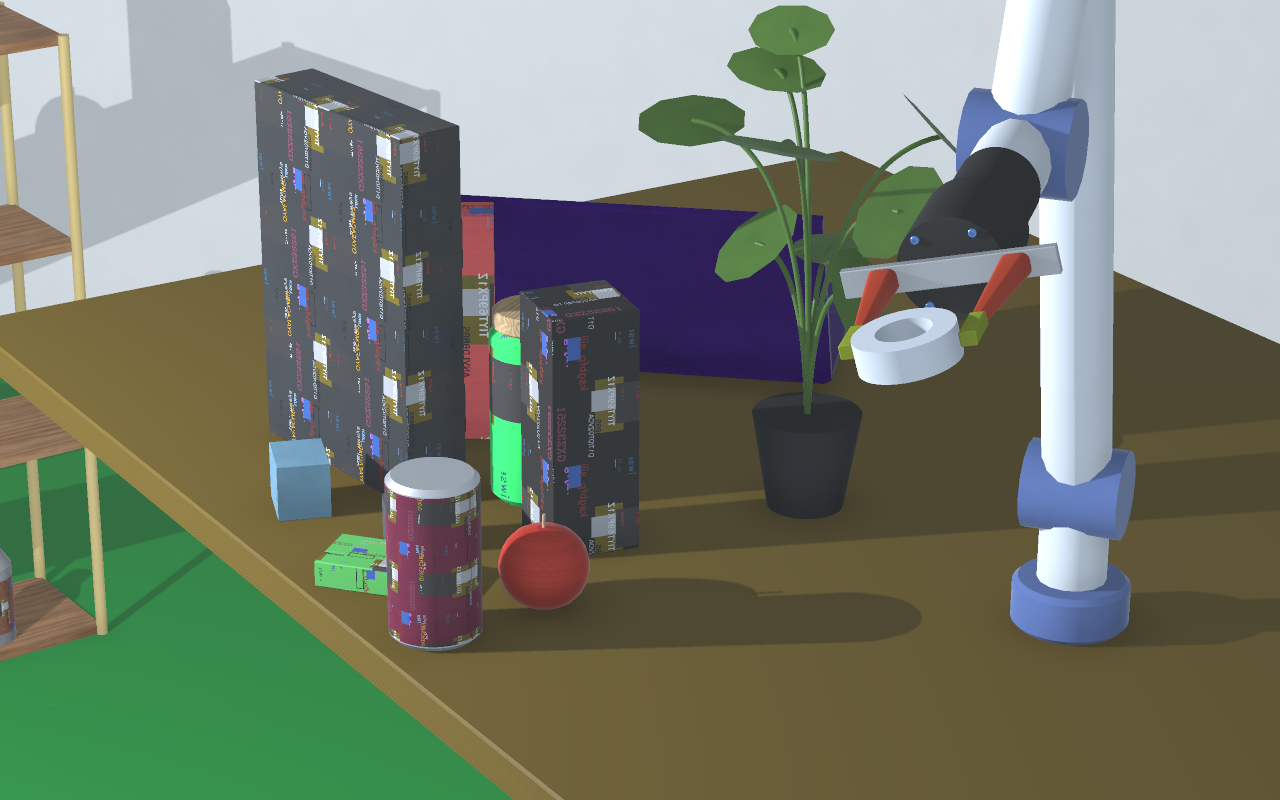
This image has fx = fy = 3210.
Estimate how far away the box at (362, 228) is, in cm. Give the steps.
Actual span ≈ 31.1 cm
Opposite edges: (356, 85), (373, 488)
Span in pixels = √((373 - 356)² + (488 - 85)²) = 403 px
Depth = focal length · actual span / span in pixels = 3210 · 31.1 / 403 = 247.7 cm
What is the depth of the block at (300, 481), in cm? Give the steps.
Actual span ≈ 6.1 cm
Opposite edges: (297, 440), (303, 518)
Span in pixels = √((303 - 297)² + (518 - 440)²) = 78 px
Depth = focal length · actual span / span in pixels = 3210 · 6.1 / 78 = 251.0 cm
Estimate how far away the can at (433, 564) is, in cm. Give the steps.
Actual span ≈ 13.4 cm
Opposite edges: (432, 457), (435, 650)
Span in pixels = √((435 - 432)² + (650 - 457)²) = 193 px
Depth = focal length · actual span / span in pixels = 3210 · 13.4 / 193 = 222.9 cm
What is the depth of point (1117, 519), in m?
2.207
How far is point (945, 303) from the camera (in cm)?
183.0
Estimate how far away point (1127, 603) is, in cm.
224.9
